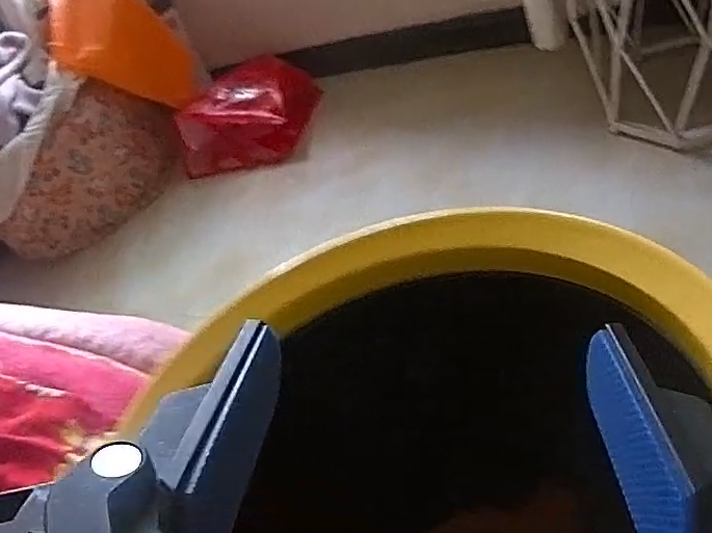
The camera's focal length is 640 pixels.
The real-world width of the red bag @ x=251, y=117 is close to 0.36 m.
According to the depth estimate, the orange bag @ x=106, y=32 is 1.33 m from the camera.
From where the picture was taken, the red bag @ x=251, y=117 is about 1.42 m away.
